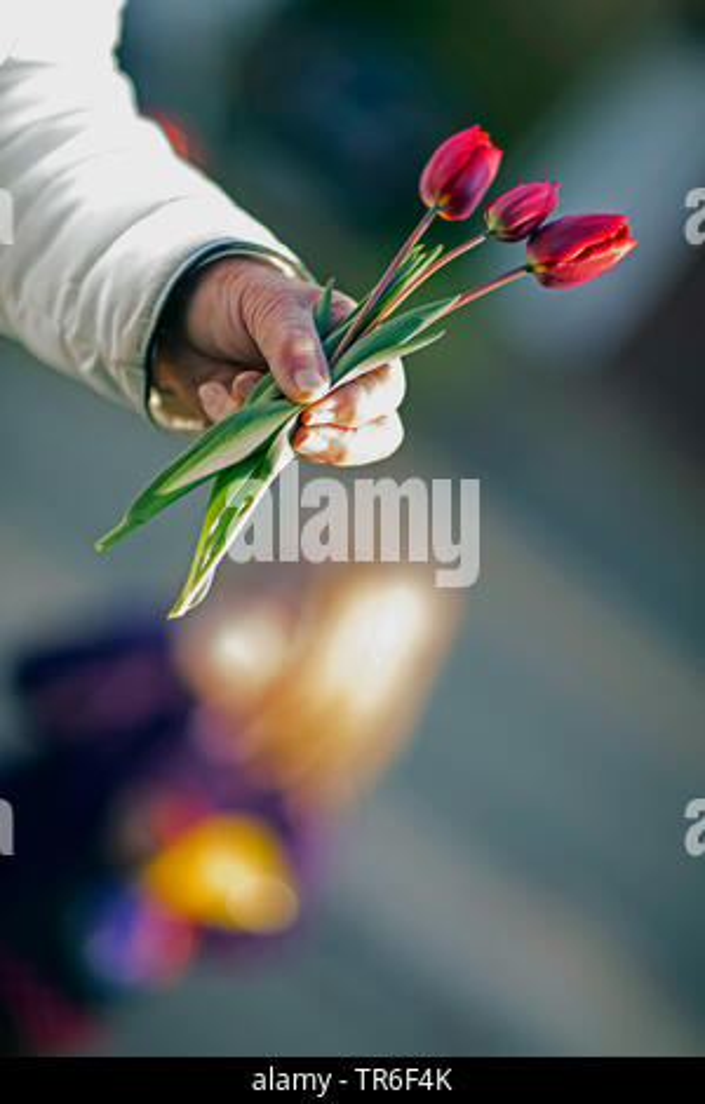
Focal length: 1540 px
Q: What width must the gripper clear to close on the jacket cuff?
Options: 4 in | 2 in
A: 4 in
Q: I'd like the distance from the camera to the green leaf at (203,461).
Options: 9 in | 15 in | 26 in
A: 26 in
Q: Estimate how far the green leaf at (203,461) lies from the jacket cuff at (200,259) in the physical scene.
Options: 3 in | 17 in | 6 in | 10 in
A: 6 in
